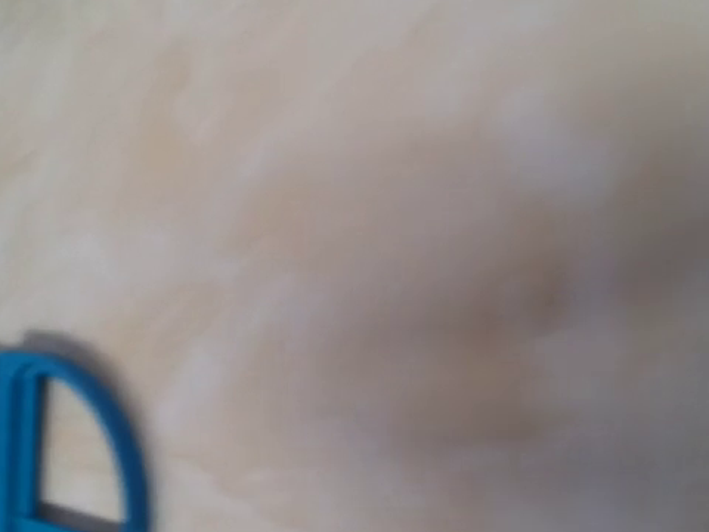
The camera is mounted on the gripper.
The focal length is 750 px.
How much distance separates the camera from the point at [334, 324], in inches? 5.6 inches
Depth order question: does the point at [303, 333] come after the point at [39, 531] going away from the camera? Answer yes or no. No
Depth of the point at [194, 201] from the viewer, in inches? 6.4 inches
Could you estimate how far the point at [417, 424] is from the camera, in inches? 5.2 inches
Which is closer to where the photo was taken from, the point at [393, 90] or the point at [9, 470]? The point at [393, 90]
